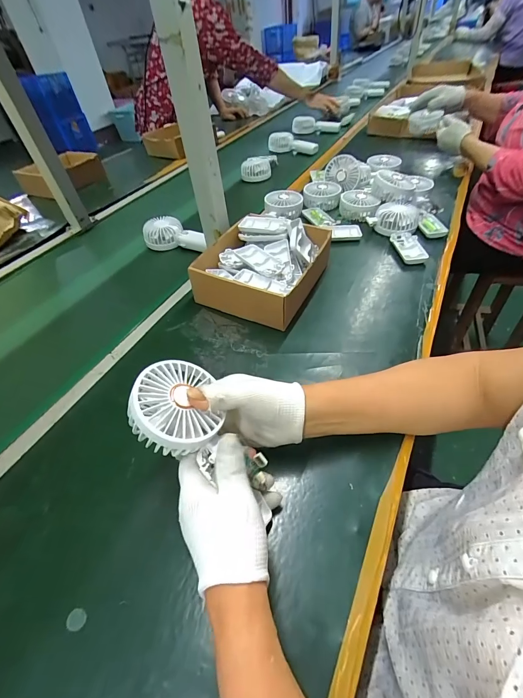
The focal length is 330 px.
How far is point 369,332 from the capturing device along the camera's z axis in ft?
1.65

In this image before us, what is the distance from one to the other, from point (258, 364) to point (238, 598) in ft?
0.92

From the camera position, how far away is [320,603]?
0.28 metres

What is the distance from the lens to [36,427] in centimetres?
42.2

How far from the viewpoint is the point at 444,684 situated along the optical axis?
23.9 cm

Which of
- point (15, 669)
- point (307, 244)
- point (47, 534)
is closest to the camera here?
point (15, 669)

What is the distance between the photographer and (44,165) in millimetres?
710

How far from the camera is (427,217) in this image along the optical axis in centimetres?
71.4

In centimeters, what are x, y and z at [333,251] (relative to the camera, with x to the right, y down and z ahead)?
(14.5, -19.5, 65.2)

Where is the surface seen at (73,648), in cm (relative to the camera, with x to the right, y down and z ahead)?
(-15.8, 25.1, 27.4)

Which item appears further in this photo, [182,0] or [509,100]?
[509,100]

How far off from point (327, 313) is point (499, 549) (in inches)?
14.43

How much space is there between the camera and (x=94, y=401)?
42.9 centimetres

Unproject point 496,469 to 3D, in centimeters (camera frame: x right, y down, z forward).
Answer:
(23.6, 12.1, 32.8)

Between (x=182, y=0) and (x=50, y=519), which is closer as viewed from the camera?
(x=50, y=519)

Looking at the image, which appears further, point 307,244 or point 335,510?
point 307,244

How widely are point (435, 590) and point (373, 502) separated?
3.47 inches

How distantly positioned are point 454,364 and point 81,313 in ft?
1.90

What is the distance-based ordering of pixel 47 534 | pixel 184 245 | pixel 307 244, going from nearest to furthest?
pixel 47 534
pixel 307 244
pixel 184 245

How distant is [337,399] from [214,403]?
12.8cm

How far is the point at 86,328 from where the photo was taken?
1.877 ft

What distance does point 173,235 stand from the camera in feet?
2.33

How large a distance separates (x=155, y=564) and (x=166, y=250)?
590 mm
